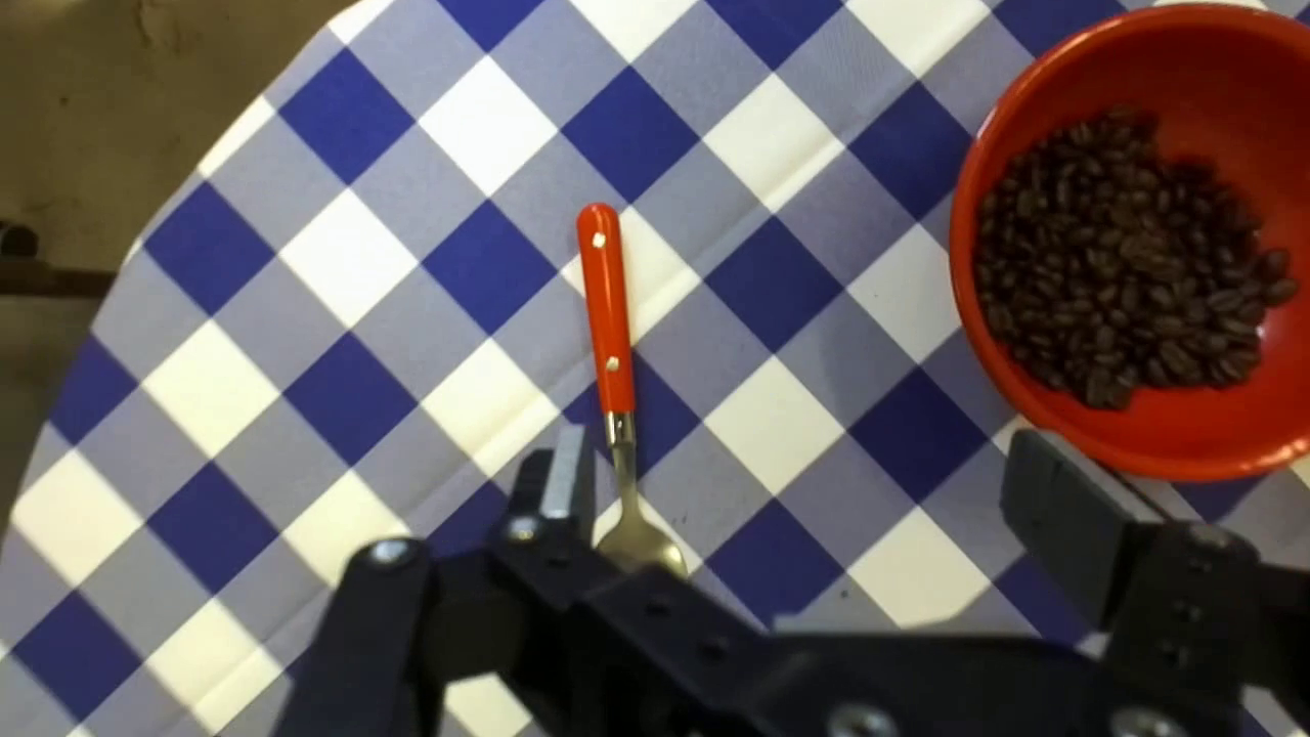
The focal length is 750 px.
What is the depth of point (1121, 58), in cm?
27.0
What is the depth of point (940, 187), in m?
0.31
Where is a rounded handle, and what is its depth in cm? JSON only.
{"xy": [598, 218], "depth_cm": 30.1}
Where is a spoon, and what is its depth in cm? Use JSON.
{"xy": [635, 544], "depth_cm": 31.4}
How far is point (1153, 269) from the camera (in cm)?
29.0
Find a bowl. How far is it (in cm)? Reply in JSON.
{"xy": [1203, 62], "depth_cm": 27.3}
